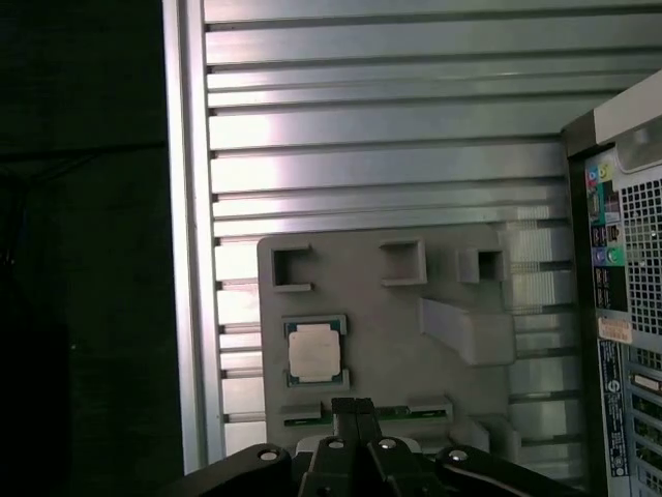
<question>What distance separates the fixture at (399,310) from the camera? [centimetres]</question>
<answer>Estimated at 36.7 cm.</answer>
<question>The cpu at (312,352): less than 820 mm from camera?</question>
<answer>yes</answer>
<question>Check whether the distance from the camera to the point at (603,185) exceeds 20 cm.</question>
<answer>yes</answer>
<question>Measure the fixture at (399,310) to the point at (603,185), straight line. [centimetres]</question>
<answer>I get 20.0 cm.</answer>
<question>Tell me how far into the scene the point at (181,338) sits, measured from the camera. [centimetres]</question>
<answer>Its depth is about 36.9 cm.</answer>
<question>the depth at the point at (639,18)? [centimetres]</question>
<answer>38.7 cm from the camera.</answer>
